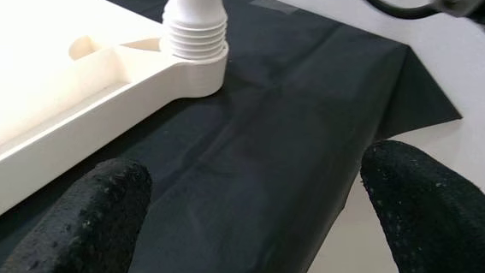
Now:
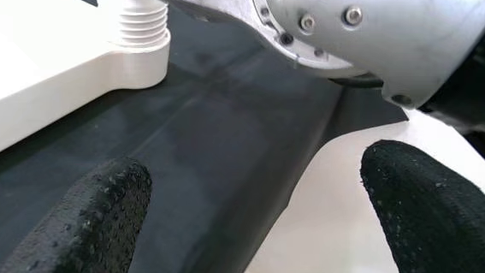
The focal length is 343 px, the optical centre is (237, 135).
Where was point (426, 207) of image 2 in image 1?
on the gripper
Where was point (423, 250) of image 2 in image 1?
on the gripper
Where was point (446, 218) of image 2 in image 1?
on the gripper
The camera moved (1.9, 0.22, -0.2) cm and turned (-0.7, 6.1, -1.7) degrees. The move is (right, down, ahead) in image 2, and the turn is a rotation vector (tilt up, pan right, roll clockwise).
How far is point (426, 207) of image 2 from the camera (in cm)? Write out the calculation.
Match in image 1: it moves with the camera, so can't triangulate
Estimated depth ≈ 7.2 cm
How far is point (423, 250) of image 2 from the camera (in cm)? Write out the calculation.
Match in image 1: it moves with the camera, so can't triangulate
Estimated depth ≈ 7.3 cm
